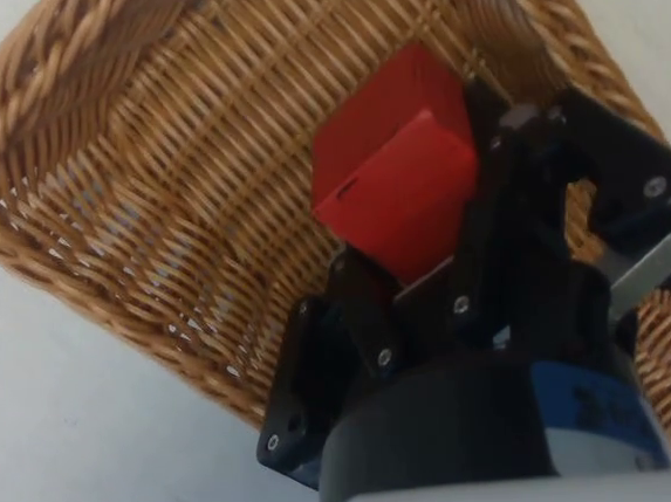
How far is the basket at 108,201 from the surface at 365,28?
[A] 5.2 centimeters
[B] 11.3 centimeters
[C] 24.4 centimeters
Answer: B
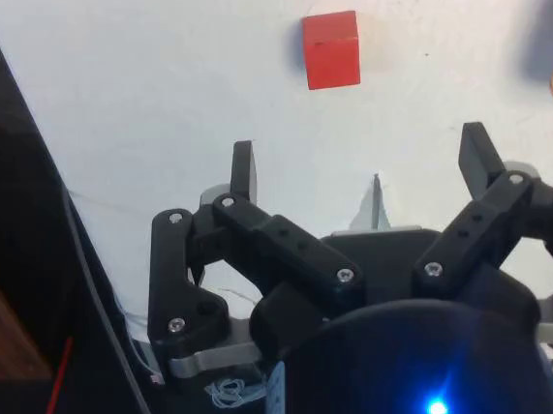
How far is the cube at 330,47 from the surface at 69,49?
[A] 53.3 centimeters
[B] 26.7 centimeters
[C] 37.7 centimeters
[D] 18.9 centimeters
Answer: B
